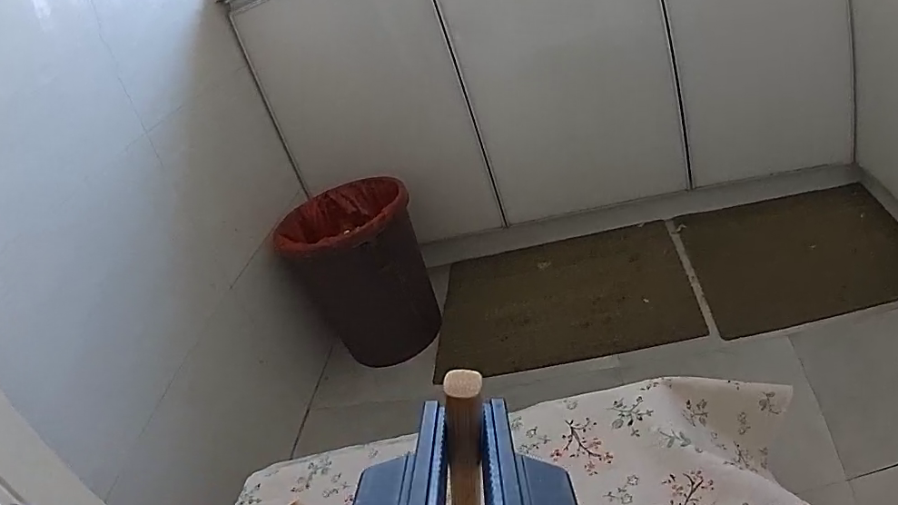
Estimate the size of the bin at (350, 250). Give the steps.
Real span ≈ 36.8 cm
Edge pixels: (332, 189), (380, 366)
Span in pixels = √((380 − 332)² + (366 − 189)²) = 183 px
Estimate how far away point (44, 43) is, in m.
0.527
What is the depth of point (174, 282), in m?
0.753
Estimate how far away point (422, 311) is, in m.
1.081
